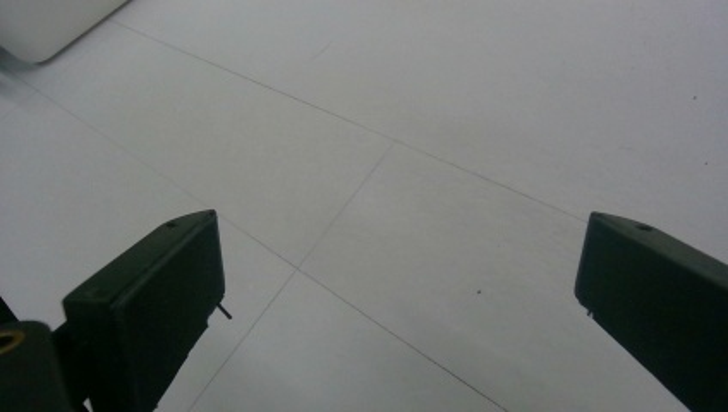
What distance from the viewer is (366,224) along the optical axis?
20.1 cm

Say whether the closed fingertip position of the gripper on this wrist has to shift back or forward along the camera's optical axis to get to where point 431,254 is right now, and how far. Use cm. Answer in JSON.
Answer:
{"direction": "forward", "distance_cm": 7.4}

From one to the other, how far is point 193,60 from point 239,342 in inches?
9.10

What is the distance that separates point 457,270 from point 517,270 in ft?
0.090

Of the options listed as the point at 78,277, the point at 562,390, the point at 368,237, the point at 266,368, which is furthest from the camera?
the point at 78,277

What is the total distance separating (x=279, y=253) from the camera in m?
0.202

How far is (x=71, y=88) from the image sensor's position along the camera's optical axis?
1.023ft

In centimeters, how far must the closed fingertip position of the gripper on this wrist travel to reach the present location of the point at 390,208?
9.1

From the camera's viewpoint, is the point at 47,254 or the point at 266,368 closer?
the point at 266,368

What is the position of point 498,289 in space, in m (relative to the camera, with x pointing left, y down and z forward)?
(-0.063, 0.039, 0.172)

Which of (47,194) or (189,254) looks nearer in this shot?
(189,254)

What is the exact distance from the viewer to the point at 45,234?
0.239 m

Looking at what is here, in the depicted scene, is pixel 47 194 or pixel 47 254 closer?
pixel 47 254

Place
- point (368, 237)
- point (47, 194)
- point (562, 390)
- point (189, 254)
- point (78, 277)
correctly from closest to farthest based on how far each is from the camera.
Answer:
point (189, 254) → point (562, 390) → point (368, 237) → point (78, 277) → point (47, 194)

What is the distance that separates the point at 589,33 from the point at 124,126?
1.082 ft

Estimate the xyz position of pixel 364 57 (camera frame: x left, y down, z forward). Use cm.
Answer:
(-0.1, -10.5, 26.4)

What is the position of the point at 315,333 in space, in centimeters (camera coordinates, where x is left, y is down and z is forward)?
(2.3, 6.1, 17.8)

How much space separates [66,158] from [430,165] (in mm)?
262

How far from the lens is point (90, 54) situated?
0.332 metres

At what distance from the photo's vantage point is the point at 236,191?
227mm

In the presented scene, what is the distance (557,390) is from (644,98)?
16.6 centimetres

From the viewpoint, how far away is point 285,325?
7.19 inches

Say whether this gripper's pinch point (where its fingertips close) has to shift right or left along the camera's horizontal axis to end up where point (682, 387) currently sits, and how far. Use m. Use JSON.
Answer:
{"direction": "right", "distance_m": 0.049}

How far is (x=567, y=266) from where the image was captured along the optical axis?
17.1 cm

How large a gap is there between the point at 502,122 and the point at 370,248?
0.107 m

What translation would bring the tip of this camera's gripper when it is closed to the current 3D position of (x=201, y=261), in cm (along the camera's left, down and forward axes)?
(4.4, 0.6, -3.0)

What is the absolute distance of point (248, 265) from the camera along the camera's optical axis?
0.202m
